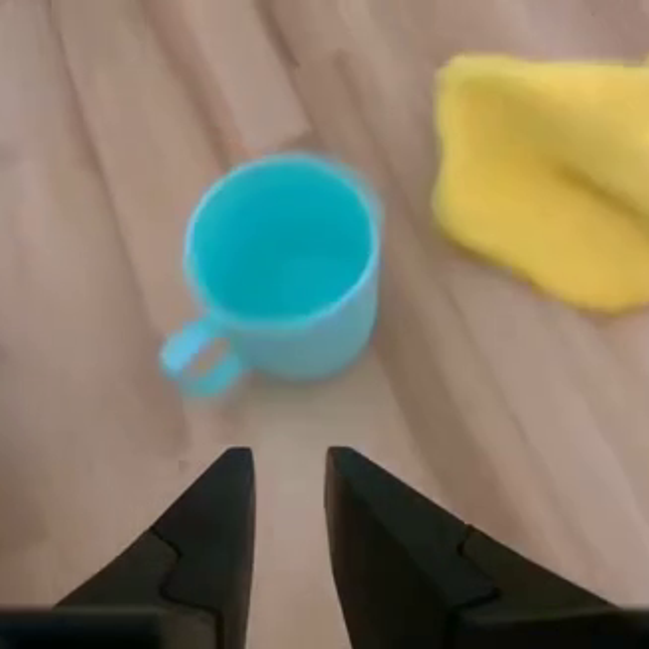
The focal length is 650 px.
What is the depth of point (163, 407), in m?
0.366
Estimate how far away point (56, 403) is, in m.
0.382
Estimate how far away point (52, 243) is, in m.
0.422
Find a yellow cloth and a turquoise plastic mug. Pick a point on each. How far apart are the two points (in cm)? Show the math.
Yellow cloth: pixel (624, 167), depth ≈ 31.4 cm
Turquoise plastic mug: pixel (288, 217), depth ≈ 32.4 cm
Gap across the image ≈ 16.6 cm
Depth gap = 32.4 − 31.4 = 1.0 cm
Distance = √(gap across the image² + depth gap²) = √(16.6² + 1.0²) = 16.6 cm
